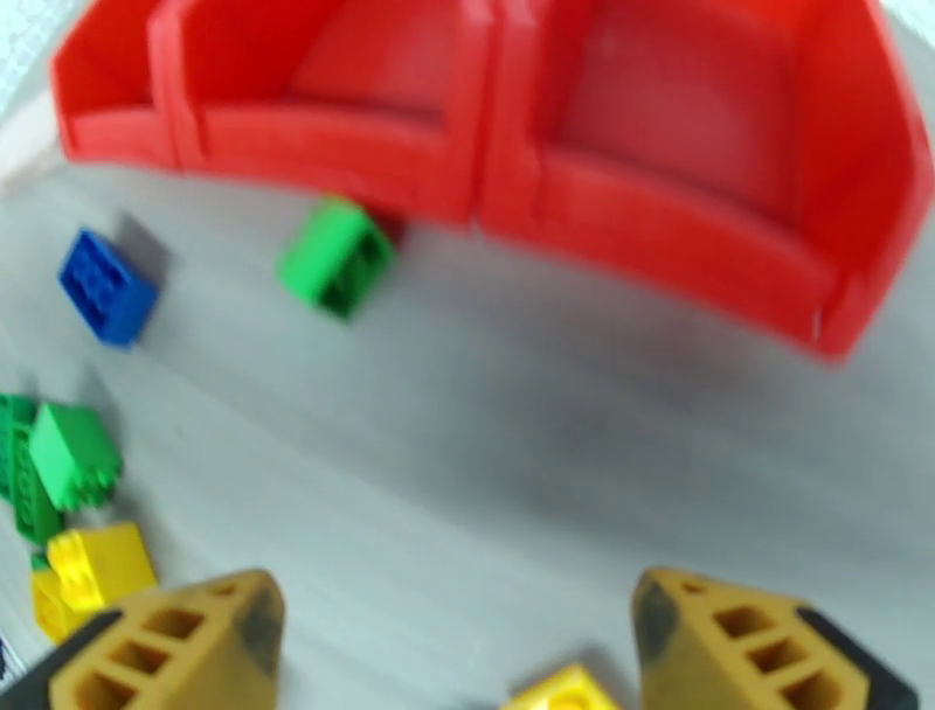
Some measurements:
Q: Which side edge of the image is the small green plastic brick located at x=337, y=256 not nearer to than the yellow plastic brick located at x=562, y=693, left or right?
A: Right.
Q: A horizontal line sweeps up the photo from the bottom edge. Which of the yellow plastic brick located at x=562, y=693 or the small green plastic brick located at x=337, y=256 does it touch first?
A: The yellow plastic brick.
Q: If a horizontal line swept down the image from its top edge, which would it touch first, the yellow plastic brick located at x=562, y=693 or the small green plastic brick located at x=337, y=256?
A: The small green plastic brick.
